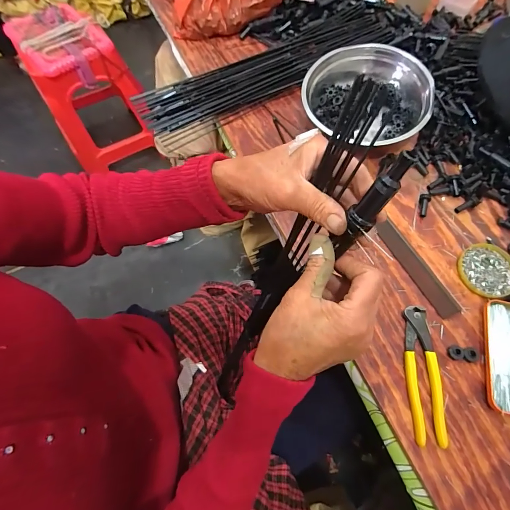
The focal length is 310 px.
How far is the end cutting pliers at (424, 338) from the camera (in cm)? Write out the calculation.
Edges: (421, 307), (439, 447)
Actual size across the view ≈ 18.1 cm
Size in the image = √((439 - 421)² + (447 - 307)²) = 141 px
Distance = focal length × actual size / size in the image = 310 × 18.1 / 141 = 39.8 cm
